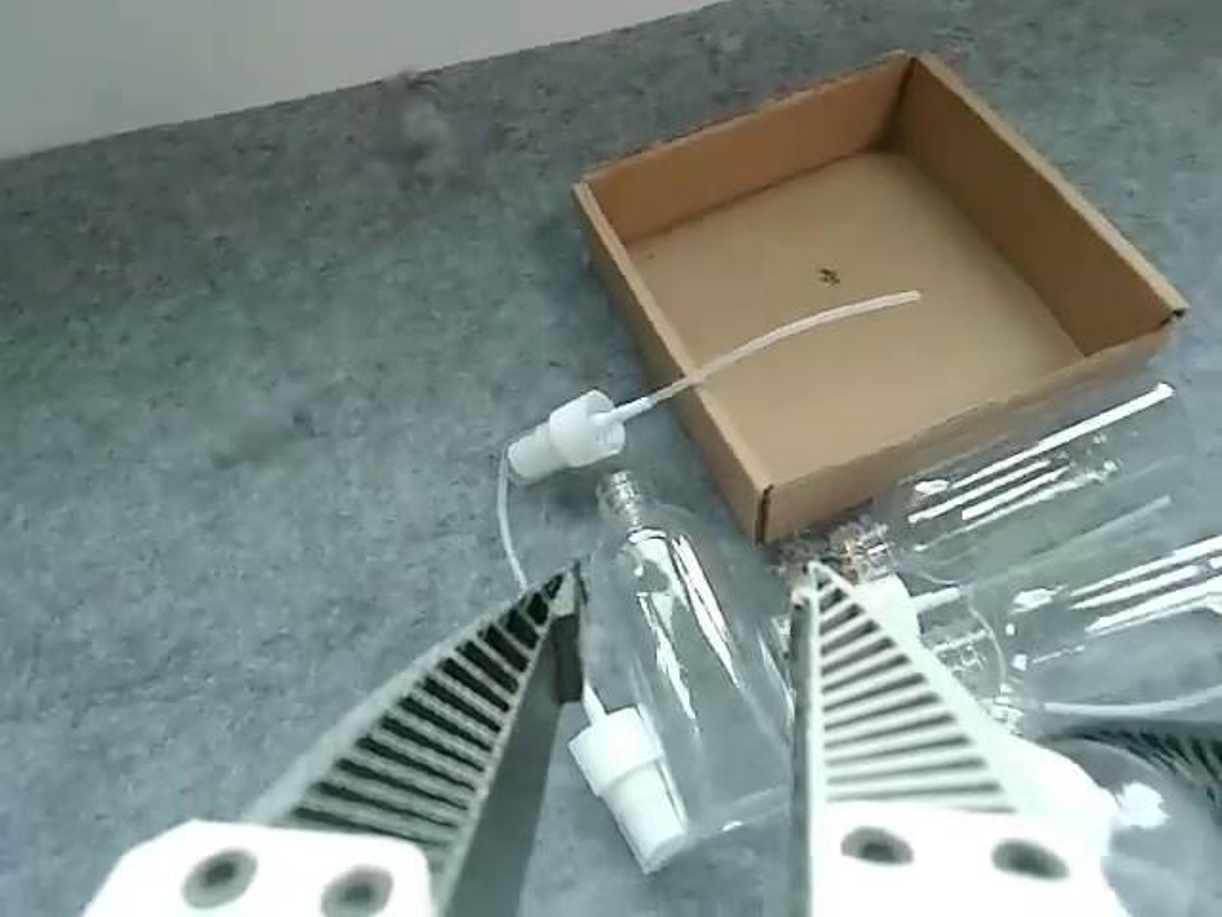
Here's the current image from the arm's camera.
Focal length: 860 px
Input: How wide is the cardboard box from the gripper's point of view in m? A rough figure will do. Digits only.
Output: 0.16
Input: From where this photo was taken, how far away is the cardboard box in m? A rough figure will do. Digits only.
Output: 0.29
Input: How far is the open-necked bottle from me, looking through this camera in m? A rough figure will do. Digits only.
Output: 0.28
